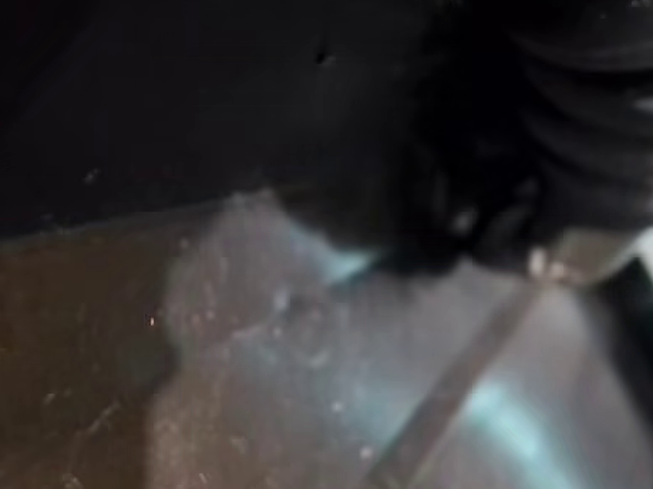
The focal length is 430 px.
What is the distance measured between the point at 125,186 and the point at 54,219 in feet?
0.05

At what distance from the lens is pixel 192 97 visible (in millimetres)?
72

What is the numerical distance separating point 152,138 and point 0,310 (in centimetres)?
3.4

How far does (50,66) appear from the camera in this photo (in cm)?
5.5

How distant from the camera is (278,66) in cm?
8.3

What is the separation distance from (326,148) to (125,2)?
48 mm

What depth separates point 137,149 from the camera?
6.4cm

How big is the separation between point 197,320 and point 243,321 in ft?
0.03

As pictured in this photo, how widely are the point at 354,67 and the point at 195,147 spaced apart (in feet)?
0.13

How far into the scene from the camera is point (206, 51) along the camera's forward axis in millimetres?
72

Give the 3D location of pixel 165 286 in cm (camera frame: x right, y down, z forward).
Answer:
(-2.6, 0.7, 6.7)

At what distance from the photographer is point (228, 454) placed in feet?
0.22

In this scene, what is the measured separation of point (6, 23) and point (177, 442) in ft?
0.19

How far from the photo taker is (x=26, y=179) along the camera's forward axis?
1.83 inches

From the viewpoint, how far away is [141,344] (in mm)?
60

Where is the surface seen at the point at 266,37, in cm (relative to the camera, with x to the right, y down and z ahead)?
(-1.1, -3.6, 7.9)

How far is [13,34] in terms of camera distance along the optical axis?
52mm

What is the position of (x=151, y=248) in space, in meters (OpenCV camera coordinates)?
(-0.027, 0.001, 0.065)
